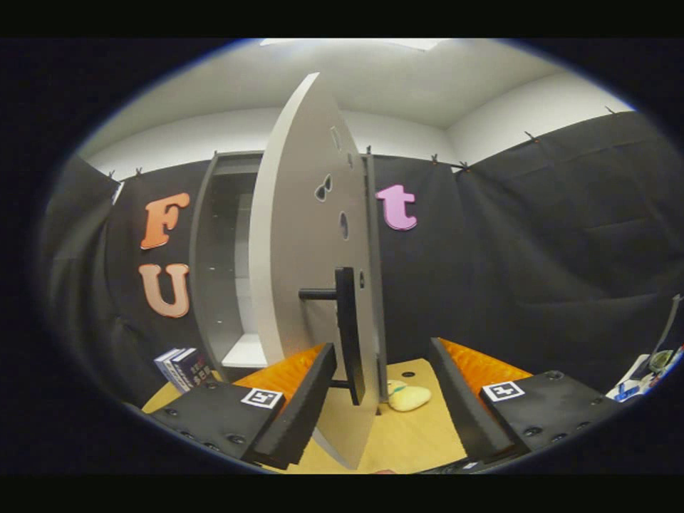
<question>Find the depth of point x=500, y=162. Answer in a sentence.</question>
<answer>Point x=500, y=162 sits about 982 mm away.</answer>
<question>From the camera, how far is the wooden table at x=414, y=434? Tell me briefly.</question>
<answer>397 mm.</answer>
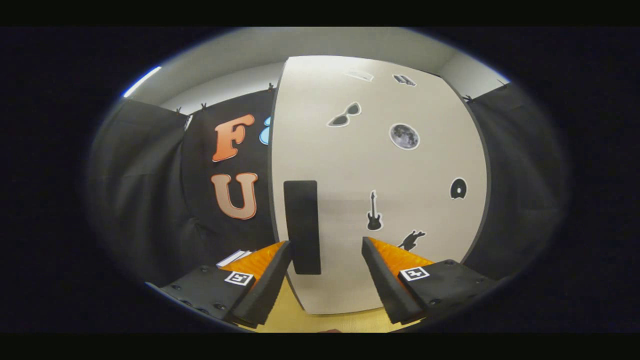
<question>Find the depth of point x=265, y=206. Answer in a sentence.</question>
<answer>Point x=265, y=206 sits about 665 mm away.</answer>
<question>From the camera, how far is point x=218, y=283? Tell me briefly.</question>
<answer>61 mm.</answer>
